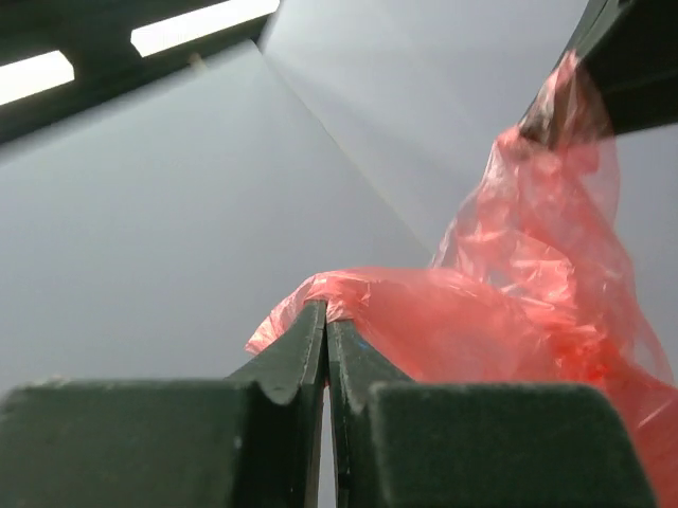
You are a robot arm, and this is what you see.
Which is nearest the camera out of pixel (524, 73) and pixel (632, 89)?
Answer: pixel (632, 89)
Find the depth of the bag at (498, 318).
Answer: around 7.0 inches
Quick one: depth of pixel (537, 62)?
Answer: around 22.5 inches
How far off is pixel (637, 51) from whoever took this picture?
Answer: around 7.3 inches
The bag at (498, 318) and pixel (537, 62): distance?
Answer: around 21.3 inches
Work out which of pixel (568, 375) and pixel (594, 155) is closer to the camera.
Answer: pixel (568, 375)
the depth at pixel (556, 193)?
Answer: around 8.2 inches
